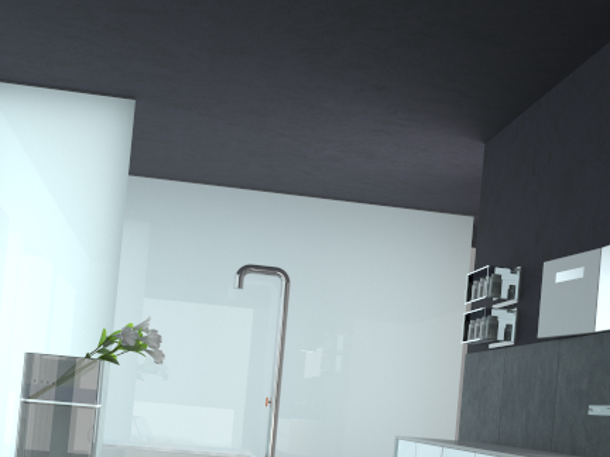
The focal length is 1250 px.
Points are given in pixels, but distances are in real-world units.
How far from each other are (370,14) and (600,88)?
62.2 inches

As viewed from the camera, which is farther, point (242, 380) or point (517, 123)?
point (242, 380)

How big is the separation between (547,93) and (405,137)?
2.21m

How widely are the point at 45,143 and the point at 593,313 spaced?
17.6 feet

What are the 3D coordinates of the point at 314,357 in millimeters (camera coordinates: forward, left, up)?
(14898, -106, -1534)

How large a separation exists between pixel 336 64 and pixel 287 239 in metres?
5.78

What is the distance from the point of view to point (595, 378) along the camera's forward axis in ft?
24.8

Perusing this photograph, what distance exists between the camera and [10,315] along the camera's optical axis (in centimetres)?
1084

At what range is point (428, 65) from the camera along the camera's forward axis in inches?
363

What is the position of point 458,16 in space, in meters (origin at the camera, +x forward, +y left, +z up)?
(8.06, -0.97, 1.33)

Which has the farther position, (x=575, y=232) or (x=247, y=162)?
(x=247, y=162)

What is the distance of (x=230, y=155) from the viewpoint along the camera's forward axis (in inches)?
522

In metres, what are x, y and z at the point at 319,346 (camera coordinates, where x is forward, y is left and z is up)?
(14.92, -0.17, -1.40)

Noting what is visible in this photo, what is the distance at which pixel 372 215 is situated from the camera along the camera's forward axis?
15.2 metres

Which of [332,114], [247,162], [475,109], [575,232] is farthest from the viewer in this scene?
[247,162]

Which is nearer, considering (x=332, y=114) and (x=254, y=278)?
(x=332, y=114)

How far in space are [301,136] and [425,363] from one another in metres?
4.19

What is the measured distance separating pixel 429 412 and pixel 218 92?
230 inches

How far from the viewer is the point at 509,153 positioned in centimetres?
1053

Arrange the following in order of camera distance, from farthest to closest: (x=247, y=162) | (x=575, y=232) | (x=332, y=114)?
(x=247, y=162)
(x=332, y=114)
(x=575, y=232)

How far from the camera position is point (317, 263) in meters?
15.1

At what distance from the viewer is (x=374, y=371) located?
49.0ft

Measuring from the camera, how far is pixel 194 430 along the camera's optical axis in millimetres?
14637
